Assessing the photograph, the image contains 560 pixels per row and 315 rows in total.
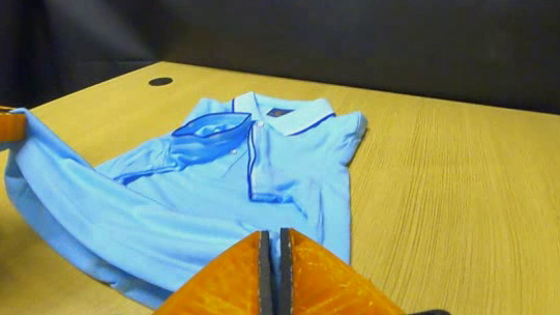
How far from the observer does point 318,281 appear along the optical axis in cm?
10.8

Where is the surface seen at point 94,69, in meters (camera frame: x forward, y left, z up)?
(0.819, 0.538, 0.261)

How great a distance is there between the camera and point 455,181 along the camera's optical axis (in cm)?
34.7

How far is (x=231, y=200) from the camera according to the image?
335mm

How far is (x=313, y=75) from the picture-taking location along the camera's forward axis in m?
0.647

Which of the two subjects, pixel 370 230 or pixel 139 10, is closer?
pixel 370 230

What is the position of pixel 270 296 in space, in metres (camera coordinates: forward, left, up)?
(0.099, 0.003, -0.052)

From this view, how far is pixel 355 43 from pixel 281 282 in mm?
567

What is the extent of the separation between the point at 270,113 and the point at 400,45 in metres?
0.282

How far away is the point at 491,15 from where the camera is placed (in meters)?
0.447

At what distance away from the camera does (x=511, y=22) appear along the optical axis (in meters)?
0.437

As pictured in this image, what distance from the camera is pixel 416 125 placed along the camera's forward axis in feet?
1.530

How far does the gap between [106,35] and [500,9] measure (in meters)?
0.933

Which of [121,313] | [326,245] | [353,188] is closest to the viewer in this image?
[121,313]

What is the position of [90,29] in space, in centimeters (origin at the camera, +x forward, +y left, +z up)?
(75.0, 53.5, 37.6)

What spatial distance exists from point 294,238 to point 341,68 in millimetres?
546

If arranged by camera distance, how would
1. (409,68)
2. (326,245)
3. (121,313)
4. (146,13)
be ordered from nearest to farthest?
(121,313), (326,245), (409,68), (146,13)

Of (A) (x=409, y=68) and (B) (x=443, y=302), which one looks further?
(A) (x=409, y=68)

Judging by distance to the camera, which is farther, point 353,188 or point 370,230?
point 353,188

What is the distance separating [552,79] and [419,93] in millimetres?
284

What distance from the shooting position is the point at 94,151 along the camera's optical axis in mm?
410

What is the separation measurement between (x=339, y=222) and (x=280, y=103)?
12.07 inches

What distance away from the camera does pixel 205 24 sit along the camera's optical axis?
65.6cm
